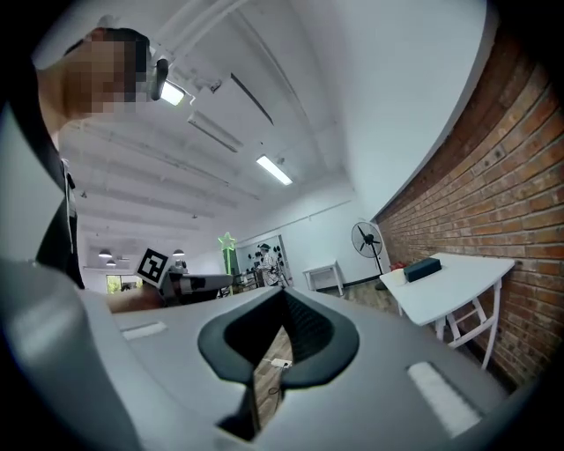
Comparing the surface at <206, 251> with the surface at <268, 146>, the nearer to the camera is the surface at <268, 146>.
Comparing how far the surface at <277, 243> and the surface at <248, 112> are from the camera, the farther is the surface at <277, 243>.
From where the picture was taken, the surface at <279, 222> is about 13.8 ft away.
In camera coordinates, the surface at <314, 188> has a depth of 12.5 ft.
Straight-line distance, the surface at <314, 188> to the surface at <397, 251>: 8.8 ft.
